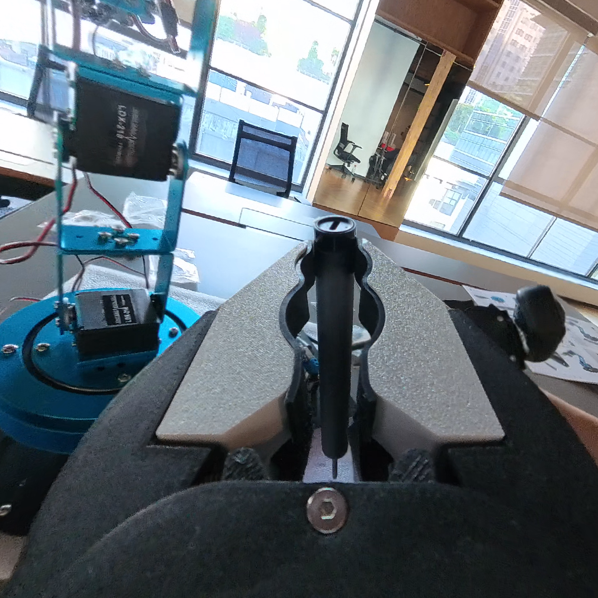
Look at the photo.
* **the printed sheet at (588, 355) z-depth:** 64 centimetres
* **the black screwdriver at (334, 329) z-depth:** 15 centimetres
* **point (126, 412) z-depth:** 8 centimetres
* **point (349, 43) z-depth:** 297 centimetres
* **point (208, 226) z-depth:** 61 centimetres
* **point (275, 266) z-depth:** 12 centimetres
